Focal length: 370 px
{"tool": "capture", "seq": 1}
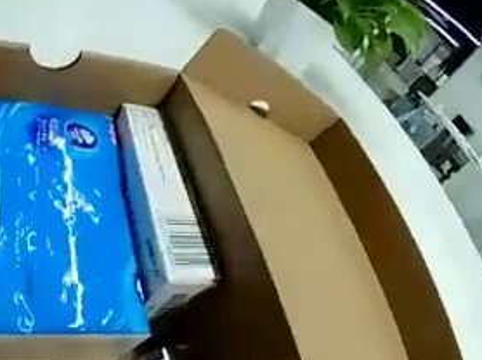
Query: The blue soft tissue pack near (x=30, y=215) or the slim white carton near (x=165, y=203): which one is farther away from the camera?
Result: slim white carton
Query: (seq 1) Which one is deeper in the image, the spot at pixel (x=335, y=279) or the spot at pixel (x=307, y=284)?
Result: spot at pixel (x=335, y=279)
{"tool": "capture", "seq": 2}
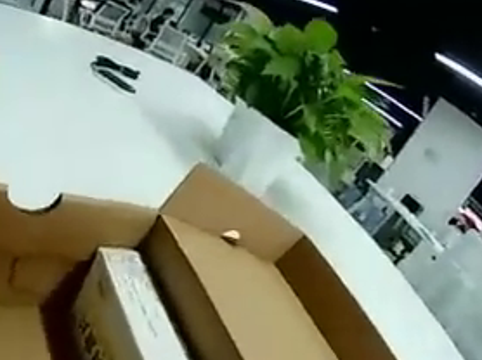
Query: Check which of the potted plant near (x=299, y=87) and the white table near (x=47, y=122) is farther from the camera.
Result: potted plant
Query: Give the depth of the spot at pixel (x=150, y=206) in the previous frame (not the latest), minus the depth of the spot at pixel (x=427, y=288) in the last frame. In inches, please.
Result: -30.2
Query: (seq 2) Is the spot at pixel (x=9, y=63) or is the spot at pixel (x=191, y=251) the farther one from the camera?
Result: spot at pixel (x=9, y=63)
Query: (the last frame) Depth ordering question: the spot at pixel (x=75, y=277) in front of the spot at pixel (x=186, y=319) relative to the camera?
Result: no
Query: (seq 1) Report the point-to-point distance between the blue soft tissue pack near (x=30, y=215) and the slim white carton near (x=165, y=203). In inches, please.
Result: 2.5
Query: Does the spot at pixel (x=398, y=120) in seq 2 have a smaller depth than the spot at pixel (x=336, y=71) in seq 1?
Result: no
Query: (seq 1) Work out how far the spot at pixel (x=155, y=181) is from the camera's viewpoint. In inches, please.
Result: 7.1
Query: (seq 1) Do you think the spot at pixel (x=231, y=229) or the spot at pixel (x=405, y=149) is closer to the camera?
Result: spot at pixel (x=231, y=229)
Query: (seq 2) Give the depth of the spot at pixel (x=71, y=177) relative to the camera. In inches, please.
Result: 14.0
